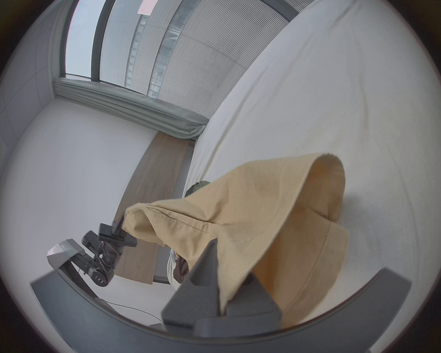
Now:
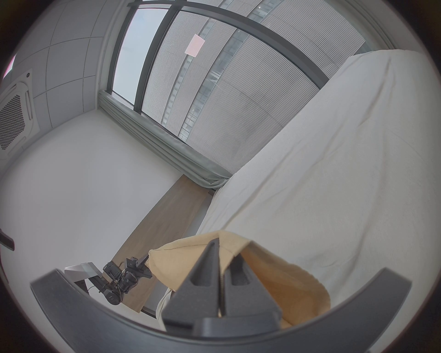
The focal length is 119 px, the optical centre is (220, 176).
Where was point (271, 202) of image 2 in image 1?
[255, 109]
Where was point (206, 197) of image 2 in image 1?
[187, 149]
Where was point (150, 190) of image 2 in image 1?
[128, 155]
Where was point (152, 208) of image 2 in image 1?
[134, 171]
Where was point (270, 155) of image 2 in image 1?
[246, 82]
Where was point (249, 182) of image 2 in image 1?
[228, 112]
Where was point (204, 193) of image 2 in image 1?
[184, 145]
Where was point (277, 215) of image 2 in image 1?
[264, 114]
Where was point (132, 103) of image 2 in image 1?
[89, 76]
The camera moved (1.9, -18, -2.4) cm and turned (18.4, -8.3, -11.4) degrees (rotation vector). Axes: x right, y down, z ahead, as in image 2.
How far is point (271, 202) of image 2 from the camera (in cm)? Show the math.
Match in image 1: (255, 109)
Lens distortion: too large to triangulate
Depth ≈ 44.1 cm
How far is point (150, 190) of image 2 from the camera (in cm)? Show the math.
Match in image 1: (128, 155)
Lens distortion: too large to triangulate
Depth ≈ 117.4 cm
